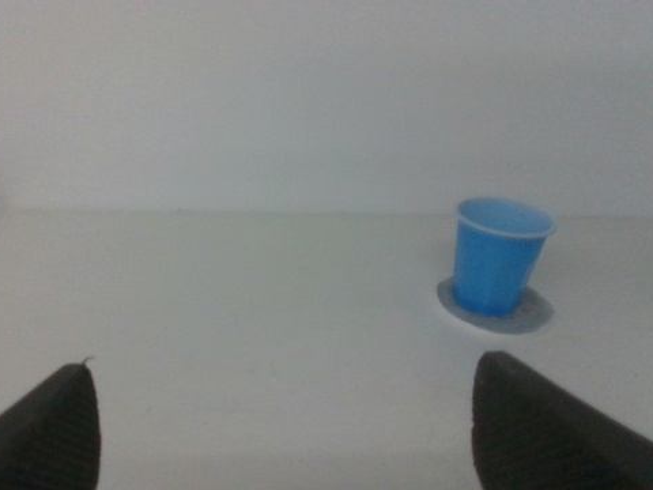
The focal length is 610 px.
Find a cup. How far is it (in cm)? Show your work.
Location: (505, 229)
Opposite edges: (499, 315), (507, 198)
Size in the image = √((507 − 499)² + (315 − 198)²) = 117 px
Real size ≈ 9.1 cm
Distance from the camera = focal length × real size ÷ size in the image = 610 × 9.1 ÷ 117 = 47.4 cm
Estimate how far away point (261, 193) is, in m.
0.639
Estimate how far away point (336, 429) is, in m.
0.367
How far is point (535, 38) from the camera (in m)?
0.582
